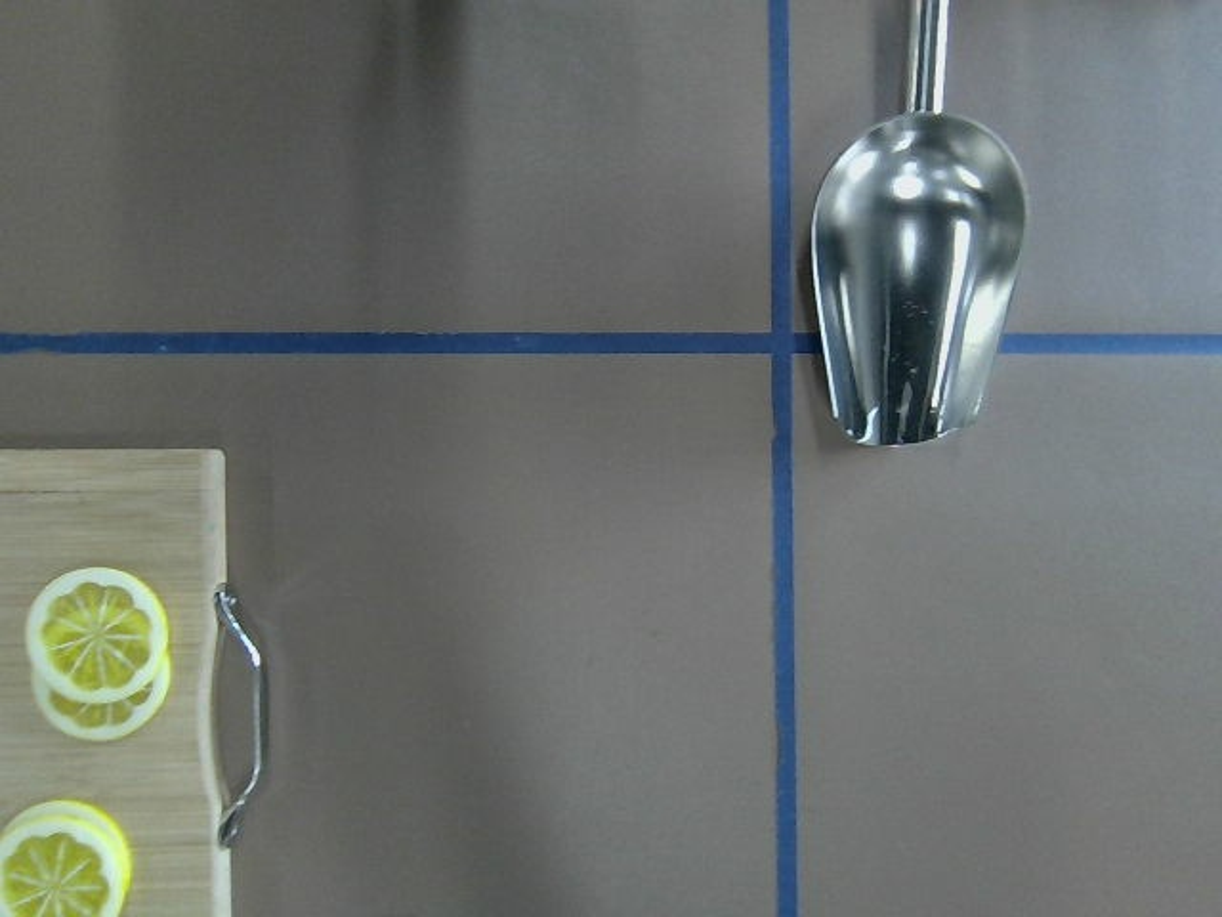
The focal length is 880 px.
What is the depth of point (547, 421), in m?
0.410
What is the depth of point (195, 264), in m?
0.399
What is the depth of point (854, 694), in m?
0.418
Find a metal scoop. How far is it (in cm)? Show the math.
Position in the image: (919, 224)
Endpoints: (814, 222), (1024, 222)
Size in the image = 1024 - 814 = 210 px
Physical size ≈ 9.0 cm
Distance = focal length * physical size / size in the image = 880 * 9.0 / 210 = 37.7 cm
